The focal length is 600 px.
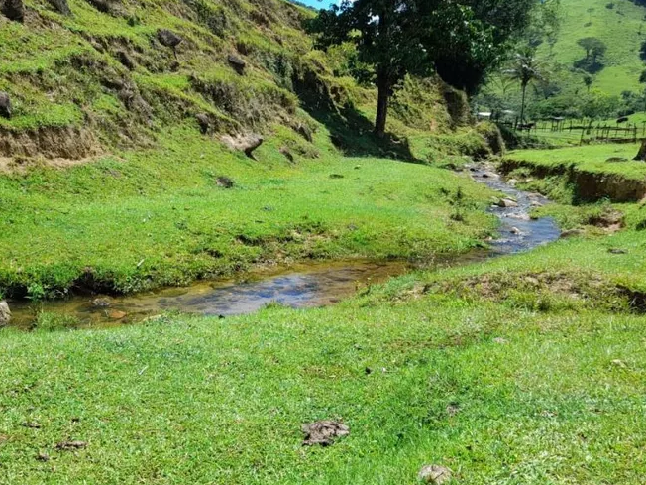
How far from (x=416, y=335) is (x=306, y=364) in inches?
99.9

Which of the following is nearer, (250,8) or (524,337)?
(524,337)

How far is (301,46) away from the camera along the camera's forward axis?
62298mm

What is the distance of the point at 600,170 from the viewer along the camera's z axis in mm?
36489

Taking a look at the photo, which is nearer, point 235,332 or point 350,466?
point 350,466

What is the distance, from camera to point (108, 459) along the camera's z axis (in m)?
7.67

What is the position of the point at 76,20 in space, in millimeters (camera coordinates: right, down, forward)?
(-14076, -12667, 33629)

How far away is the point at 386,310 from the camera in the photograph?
584 inches

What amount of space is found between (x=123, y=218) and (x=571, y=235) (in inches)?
756

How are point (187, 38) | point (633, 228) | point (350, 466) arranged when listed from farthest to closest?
point (187, 38) → point (633, 228) → point (350, 466)

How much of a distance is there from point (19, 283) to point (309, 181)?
20196 mm

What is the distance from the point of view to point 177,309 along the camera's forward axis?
56.3ft

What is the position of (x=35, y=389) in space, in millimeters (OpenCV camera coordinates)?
(-4776, 2434, 9417)

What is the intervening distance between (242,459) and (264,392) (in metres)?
2.07

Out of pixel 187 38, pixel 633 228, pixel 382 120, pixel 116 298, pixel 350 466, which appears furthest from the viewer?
pixel 382 120

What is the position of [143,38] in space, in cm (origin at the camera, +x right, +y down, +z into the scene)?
(-1141, -1289, 3764)

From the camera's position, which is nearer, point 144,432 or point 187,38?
point 144,432

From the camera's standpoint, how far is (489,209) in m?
35.5

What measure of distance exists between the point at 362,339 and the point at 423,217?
58.1ft

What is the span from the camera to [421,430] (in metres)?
8.41

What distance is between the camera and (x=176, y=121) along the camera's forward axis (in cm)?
3425

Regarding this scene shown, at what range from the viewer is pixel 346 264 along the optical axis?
2353cm

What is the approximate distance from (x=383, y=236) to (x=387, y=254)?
1.53 meters
